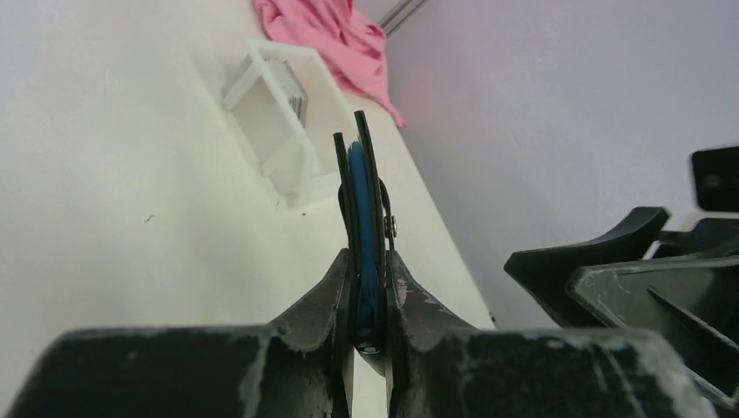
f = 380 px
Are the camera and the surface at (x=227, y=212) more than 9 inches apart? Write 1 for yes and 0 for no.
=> 1
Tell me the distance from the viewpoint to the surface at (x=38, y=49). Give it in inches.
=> 12.2 inches.
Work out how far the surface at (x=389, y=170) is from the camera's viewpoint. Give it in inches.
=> 25.6 inches.
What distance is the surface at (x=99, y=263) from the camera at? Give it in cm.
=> 27.1 centimeters.
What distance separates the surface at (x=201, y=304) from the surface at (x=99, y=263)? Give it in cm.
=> 8.0 centimeters.
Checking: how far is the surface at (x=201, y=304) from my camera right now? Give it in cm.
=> 31.2 centimeters.
